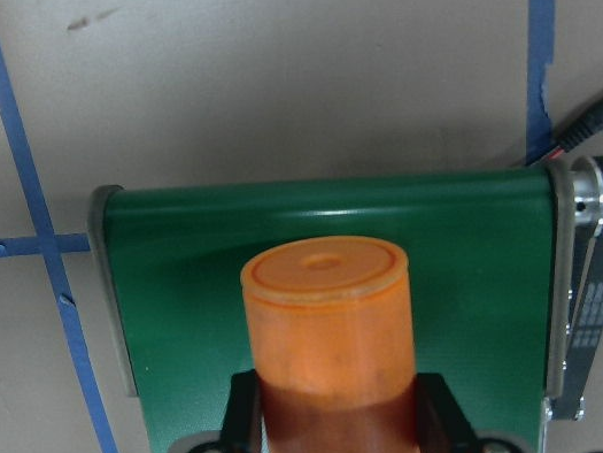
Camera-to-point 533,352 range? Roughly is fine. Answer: Around 184 mm
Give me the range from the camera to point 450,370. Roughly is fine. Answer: Around 191 mm
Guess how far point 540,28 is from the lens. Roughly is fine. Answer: Around 213 mm
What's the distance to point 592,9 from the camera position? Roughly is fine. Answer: Around 209 mm
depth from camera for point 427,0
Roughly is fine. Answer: Around 214 mm
